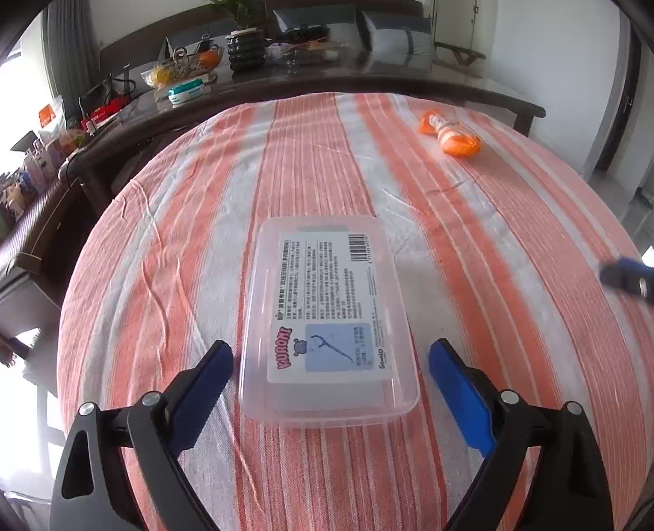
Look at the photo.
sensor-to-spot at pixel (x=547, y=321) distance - 116 millimeters
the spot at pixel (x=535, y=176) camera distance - 232 millimeters
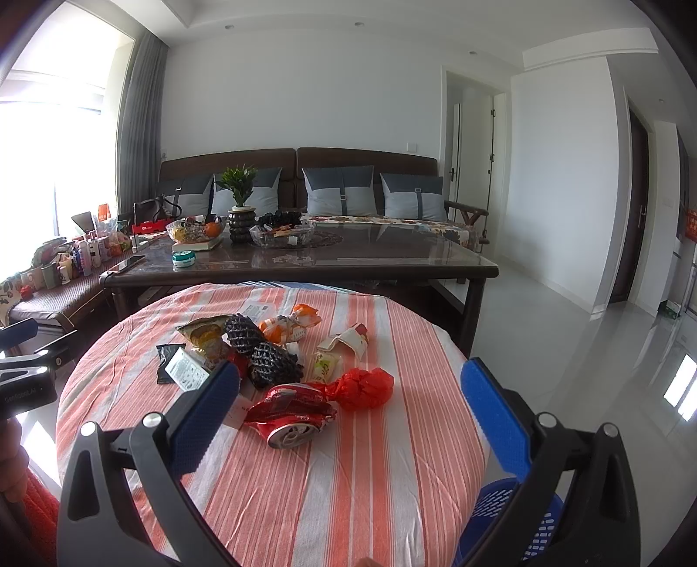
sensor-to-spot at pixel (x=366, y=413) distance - 298 millimeters
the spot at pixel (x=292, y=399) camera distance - 267 millimeters
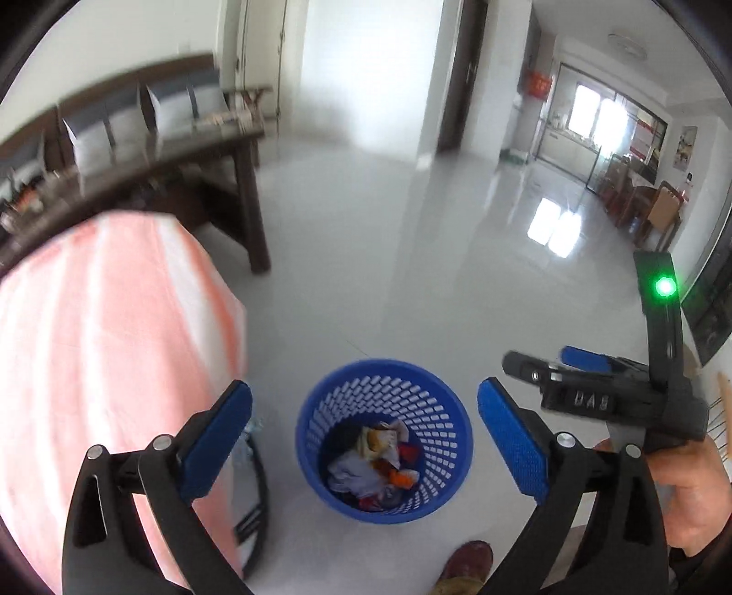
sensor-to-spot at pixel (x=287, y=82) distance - 2152 millimeters
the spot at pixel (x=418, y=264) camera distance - 1011 millimeters
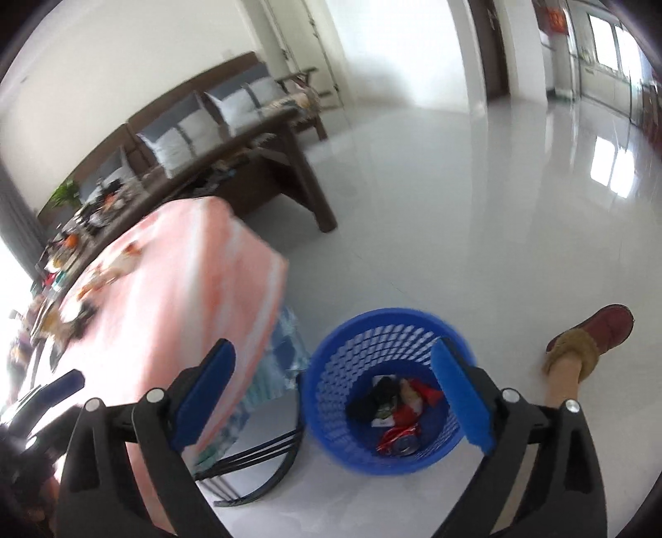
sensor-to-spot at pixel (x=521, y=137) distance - 1140 millimeters
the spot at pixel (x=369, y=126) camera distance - 1747 millimeters
